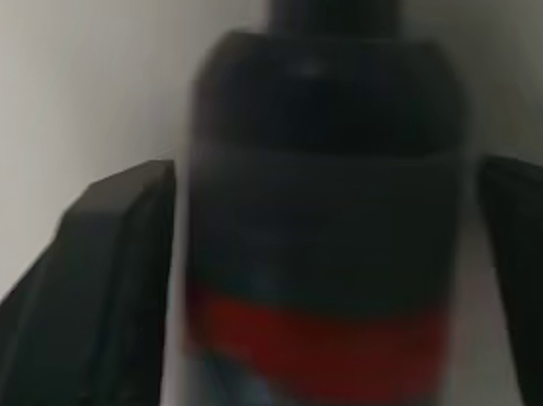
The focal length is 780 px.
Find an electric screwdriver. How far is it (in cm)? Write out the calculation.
Pixel: (317, 309)
Edges: (191, 107), (466, 120)
Span in the image = sqrt((466 - 191)^2 + (120 - 107)^2) = 275 px
Actual span ≈ 3.2 cm
Depth = focal length * actual span / span in the image = 780 * 3.2 / 275 = 9.1 cm
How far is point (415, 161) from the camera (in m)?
0.08
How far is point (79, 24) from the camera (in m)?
0.12
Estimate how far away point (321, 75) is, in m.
0.08
